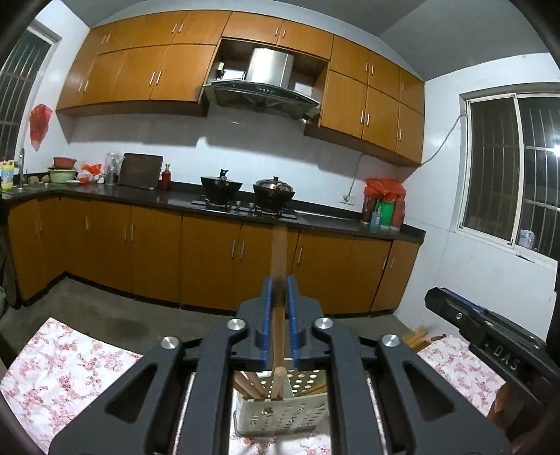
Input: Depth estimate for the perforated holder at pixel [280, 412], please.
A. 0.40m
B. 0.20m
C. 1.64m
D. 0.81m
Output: B.
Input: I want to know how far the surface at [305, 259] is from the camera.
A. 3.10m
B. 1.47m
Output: B.
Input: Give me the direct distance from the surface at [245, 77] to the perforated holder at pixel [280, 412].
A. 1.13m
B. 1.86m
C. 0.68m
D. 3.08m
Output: B.
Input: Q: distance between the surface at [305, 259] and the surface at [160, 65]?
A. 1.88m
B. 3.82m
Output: A.
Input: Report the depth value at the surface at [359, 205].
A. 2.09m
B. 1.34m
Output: A.
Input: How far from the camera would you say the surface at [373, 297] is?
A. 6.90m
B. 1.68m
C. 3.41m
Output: B.
